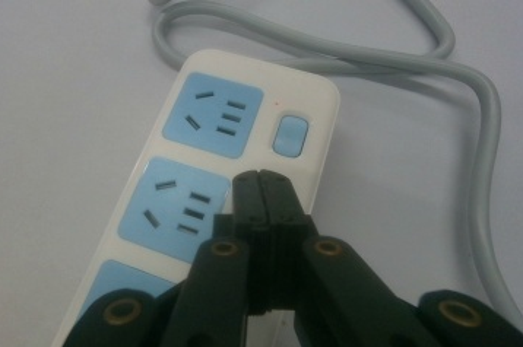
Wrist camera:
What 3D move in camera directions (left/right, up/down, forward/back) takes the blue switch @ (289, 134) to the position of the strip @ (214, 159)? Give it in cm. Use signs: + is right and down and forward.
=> (-3.0, 1.0, -0.3)
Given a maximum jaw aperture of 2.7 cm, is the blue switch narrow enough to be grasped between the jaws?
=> Yep
